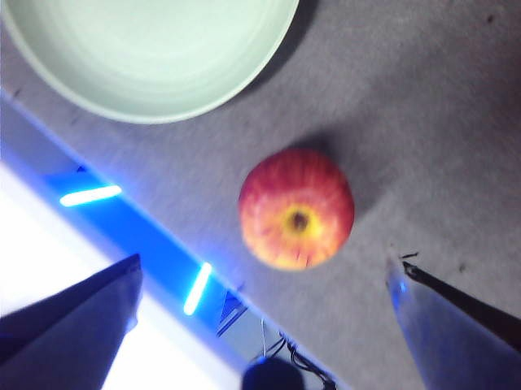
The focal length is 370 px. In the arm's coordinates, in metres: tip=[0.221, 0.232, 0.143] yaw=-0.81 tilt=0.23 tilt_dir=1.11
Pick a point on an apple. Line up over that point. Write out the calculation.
Apple: at (297, 207)
Where the gripper would land: (276, 218)
Offset right in the image ≈ 0.012 m
Offset up in the image ≈ 0.007 m
Image right, in the arm's axes = (cos(yaw), sin(yaw)) = (cos(-0.81), sin(-0.81)) = (0.689, -0.724)
Image up, in the arm's axes = (-sin(yaw), cos(yaw)) = (0.724, 0.689)
Move = offset right × image right + offset up × image up = 0.012 × (0.689, -0.724) + 0.007 × (0.724, 0.689) = (0.013, -0.004) m
New position = tip + move = (0.221, 0.232) + (0.013, -0.004) = (0.234, 0.228) m
Distance to move = √(0.013² + (-0.004)²) = 0.014 m
Lined up already (within 0.02 m)? 0.014 < 0.02, so yes
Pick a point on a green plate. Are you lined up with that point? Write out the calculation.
Green plate: at (155, 57)
Where the gripper would land: (276, 218)
Offset right in the image ≈ -0.087 m
Offset up in the image ≈ 0.099 m
Image right, in the arm's axes = (cos(yaw), sin(yaw)) = (cos(-0.81), sin(-0.81)) = (0.689, -0.724)
Image up, in the arm's axes = (-sin(yaw), cos(yaw)) = (0.724, 0.689)
Move = offset right × image right + offset up × image up = -0.087 × (0.689, -0.724) + 0.099 × (0.724, 0.689) = (0.012, 0.131) m
New position = tip + move = (0.221, 0.232) + (0.012, 0.131) = (0.233, 0.363) m
Distance to move = √(0.012² + 0.131²) = 0.132 m
Lined up (within 0.02 m)? 0.132 ≥ 0.02, so no
